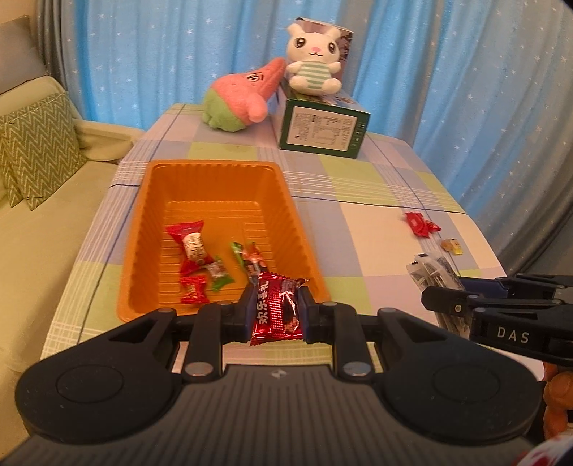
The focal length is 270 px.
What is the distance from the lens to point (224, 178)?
0.419 m

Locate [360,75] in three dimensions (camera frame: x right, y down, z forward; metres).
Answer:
(0.251, -0.526, 0.775)

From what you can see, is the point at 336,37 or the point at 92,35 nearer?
the point at 336,37

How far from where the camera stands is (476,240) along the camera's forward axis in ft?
1.711

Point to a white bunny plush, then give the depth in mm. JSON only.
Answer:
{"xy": [314, 63], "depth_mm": 508}

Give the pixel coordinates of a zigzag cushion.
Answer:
(36, 153)

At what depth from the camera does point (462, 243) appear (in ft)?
1.647

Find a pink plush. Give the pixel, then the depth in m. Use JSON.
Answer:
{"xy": [246, 95], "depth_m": 0.566}

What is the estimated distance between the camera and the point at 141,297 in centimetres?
25.1

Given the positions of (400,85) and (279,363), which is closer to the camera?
(279,363)

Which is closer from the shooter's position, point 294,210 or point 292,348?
point 292,348

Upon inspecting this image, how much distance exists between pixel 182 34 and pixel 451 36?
0.945 metres

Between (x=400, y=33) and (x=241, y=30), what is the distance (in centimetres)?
55.1

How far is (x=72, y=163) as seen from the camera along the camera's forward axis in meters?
0.857

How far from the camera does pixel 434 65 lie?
0.646 meters

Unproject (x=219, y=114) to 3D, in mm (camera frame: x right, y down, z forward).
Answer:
(-157, -280, 581)

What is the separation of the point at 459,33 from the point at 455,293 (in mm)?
942

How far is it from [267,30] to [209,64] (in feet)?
0.791

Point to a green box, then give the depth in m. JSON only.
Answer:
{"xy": [322, 133], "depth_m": 0.591}

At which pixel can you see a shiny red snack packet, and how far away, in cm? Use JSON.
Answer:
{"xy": [276, 308], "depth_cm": 14.8}

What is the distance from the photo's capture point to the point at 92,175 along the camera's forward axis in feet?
2.957

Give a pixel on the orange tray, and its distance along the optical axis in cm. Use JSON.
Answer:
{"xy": [213, 178], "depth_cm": 41.4}

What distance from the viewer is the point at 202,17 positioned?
668 mm
